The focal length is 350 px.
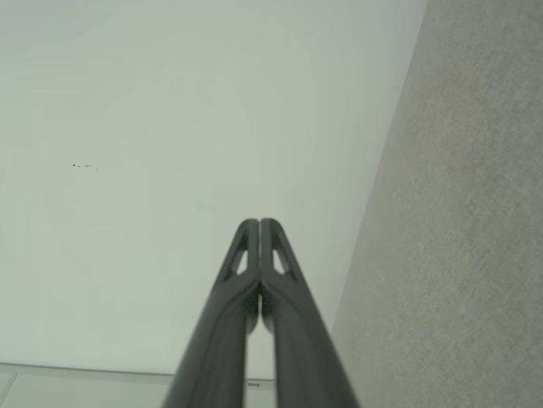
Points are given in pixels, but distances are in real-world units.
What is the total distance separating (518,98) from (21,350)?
1.074m

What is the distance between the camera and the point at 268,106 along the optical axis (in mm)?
576

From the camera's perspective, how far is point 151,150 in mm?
599

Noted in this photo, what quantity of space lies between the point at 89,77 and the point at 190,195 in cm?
24.8

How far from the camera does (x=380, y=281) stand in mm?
368

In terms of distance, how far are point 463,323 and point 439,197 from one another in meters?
0.090

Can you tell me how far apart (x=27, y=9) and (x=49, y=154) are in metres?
0.226

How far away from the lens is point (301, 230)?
71.2cm

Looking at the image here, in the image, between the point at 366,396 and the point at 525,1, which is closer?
the point at 525,1

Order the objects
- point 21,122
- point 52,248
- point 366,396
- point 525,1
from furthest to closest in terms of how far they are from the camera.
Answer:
point 52,248, point 21,122, point 366,396, point 525,1

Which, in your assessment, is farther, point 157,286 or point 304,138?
point 157,286

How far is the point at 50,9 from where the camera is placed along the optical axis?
0.480 metres

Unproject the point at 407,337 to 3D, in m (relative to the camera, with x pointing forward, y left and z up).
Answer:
(0.298, -0.115, -0.114)

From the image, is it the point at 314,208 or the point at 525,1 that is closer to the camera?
the point at 525,1

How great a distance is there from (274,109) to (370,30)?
18.2cm

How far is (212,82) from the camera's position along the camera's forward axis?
0.552 meters

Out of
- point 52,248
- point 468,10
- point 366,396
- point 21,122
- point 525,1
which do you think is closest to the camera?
point 525,1

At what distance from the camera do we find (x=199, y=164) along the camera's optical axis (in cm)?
62.1

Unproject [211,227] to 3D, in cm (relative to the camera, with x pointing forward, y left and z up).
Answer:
(67.4, 11.8, -4.4)

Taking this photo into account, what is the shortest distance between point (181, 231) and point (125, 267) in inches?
6.06

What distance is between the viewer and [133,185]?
0.623 m

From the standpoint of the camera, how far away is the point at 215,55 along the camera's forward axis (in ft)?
1.743

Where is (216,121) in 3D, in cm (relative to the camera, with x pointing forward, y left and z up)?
(58.5, 9.3, 13.9)
